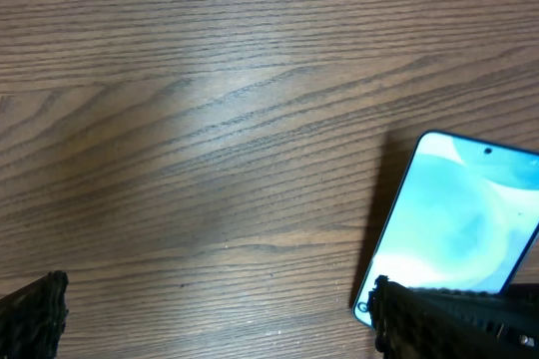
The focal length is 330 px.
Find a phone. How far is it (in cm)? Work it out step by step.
Pixel: (459, 232)
Opposite edges: (391, 215), (519, 265)
Span in the image = sqrt((519 - 391)^2 + (265 - 215)^2) = 137 px
Real span ≈ 9.1 cm
Depth = focal length * real span / span in the image = 330 * 9.1 / 137 = 21.9 cm
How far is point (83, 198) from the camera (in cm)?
22.2
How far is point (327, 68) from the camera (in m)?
0.230
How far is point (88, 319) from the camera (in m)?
0.238
